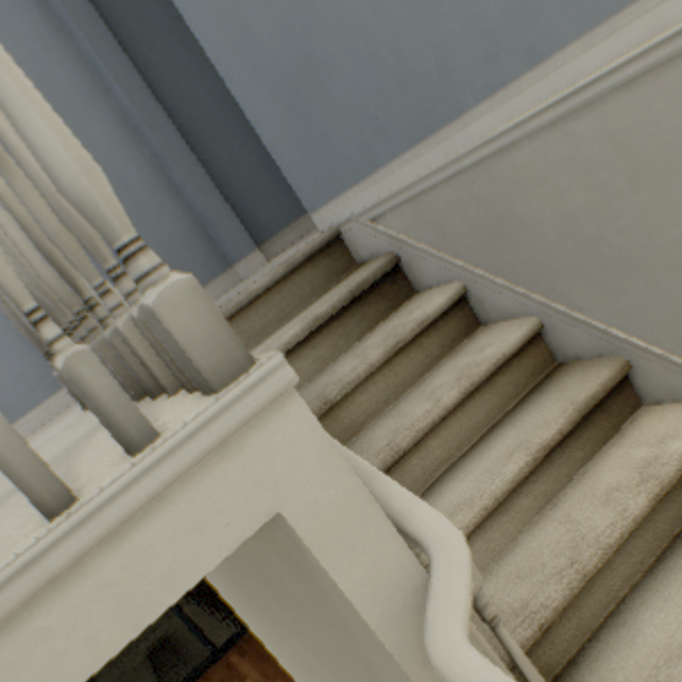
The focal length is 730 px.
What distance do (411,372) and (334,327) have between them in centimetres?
35

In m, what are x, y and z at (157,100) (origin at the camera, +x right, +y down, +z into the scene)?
(-0.88, -1.11, 3.90)

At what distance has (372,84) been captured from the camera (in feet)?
7.58

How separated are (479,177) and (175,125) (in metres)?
2.19

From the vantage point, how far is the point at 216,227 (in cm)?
382

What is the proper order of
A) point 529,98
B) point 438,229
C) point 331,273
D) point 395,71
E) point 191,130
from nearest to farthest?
1. point 529,98
2. point 395,71
3. point 438,229
4. point 331,273
5. point 191,130

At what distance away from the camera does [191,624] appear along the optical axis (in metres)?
6.29

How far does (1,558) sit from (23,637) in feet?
0.34

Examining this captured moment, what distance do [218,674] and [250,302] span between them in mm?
4618

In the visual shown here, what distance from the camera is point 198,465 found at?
3.02 ft

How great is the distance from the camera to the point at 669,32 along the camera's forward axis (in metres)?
1.53

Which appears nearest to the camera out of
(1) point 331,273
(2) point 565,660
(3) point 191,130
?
(2) point 565,660

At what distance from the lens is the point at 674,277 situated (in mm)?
1827

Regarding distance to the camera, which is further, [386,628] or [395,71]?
[395,71]

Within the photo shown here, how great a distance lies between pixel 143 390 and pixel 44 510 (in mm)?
662

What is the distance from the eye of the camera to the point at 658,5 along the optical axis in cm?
153

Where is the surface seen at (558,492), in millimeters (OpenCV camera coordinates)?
(617, 436, 1979)

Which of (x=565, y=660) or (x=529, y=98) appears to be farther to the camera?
(x=529, y=98)

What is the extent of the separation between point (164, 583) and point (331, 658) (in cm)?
75

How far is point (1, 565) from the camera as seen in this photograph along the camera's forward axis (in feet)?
2.68

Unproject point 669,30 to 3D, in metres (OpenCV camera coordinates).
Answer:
(0.64, -0.58, 1.53)

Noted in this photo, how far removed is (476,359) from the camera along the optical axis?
2.26 metres
